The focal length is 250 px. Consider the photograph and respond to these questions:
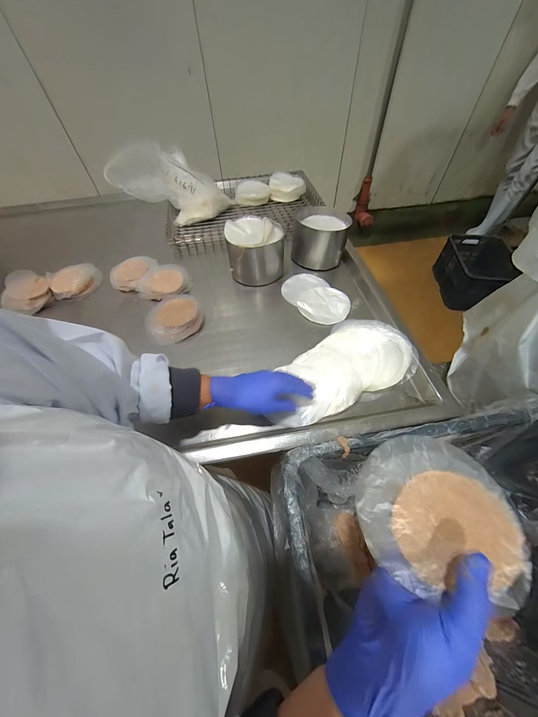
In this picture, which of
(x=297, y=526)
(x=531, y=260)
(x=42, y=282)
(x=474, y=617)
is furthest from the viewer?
(x=42, y=282)

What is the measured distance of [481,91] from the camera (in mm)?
1741

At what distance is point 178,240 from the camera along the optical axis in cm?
73.6

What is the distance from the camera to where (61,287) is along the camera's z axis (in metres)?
0.63

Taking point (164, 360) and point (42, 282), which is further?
point (42, 282)

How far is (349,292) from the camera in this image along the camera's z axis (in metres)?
0.73

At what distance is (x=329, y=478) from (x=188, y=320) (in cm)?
41.9

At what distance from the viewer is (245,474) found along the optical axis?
22.03 inches

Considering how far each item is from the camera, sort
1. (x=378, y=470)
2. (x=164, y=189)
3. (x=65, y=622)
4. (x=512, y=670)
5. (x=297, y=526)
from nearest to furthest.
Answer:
(x=65, y=622) < (x=378, y=470) < (x=297, y=526) < (x=512, y=670) < (x=164, y=189)

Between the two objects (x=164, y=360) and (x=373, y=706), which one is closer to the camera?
(x=373, y=706)

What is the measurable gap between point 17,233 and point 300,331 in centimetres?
125.2

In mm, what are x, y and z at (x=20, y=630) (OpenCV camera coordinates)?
(-94, 103, 93)

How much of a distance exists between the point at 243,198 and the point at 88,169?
82.0 centimetres

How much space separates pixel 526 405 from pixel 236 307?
57.5 cm

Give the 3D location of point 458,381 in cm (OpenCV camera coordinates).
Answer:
(62.1, 7.6, 80.8)

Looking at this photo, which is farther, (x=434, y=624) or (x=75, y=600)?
(x=434, y=624)

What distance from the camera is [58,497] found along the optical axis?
0.13m

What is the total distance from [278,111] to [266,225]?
1.573 ft

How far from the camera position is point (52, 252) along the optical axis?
1.05m

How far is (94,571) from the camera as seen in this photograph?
0.408 ft

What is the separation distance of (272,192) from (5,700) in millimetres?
1122

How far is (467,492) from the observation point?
220 millimetres

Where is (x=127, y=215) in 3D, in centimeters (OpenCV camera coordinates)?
(-57.9, -58.7, 101.4)
